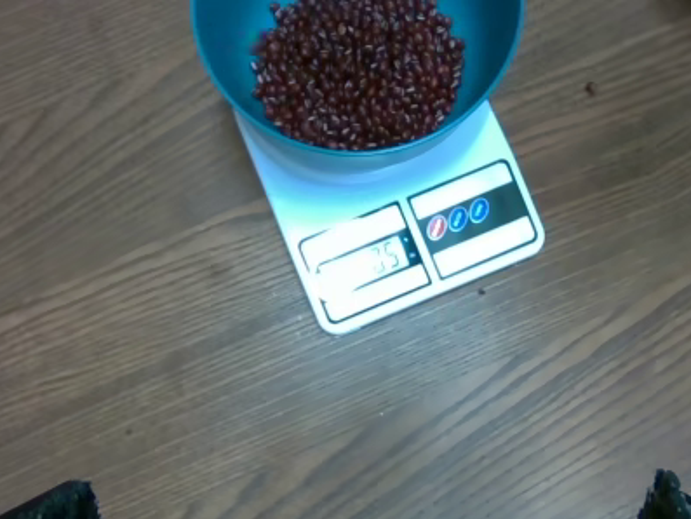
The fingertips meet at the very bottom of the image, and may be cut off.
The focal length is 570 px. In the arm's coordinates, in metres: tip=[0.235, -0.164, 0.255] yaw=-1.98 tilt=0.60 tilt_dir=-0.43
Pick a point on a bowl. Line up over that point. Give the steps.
Bowl: pixel (232, 28)
Going straight down, the gripper lands at: (371, 429)
Gap right in the image ≈ -0.080 m
Gap up in the image ≈ 0.222 m
Image right, in the arm's axes = (cos(yaw), sin(yaw)) = (cos(-1.98), sin(-1.98)) = (-0.398, -0.917)
Image up, in the arm's axes = (-sin(yaw), cos(yaw)) = (0.917, -0.398)
Move = gap right × image right + gap up × image up = -0.080 × (-0.398, -0.917) + 0.222 × (0.917, -0.398) = (0.235, -0.015) m
Goal = tip + move = (0.235, -0.164) + (0.235, -0.015) = (0.470, -0.179) m
Length of the move = √(0.235² + (-0.015)²) = 0.235 m
Lined up before the move (within 0.02 m)? 0.235 ≥ 0.02, so no
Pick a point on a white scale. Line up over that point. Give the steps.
White scale: pixel (399, 232)
Going straight down, the gripper lands at: (371, 429)
Gap right in the image ≈ 0.016 m
Gap up in the image ≈ 0.121 m
Image right, in the arm's axes = (cos(yaw), sin(yaw)) = (cos(-1.98), sin(-1.98)) = (-0.398, -0.917)
Image up, in the arm's axes = (-sin(yaw), cos(yaw)) = (0.917, -0.398)
Move = gap right × image right + gap up × image up = 0.016 × (-0.398, -0.917) + 0.121 × (0.917, -0.398) = (0.105, -0.063) m
Goal = tip + move = (0.235, -0.164) + (0.105, -0.063) = (0.340, -0.227) m
Length of the move = √(0.105² + (-0.063)²) = 0.122 m
Lined up before the move (within 0.02 m)? 0.122 ≥ 0.02, so no
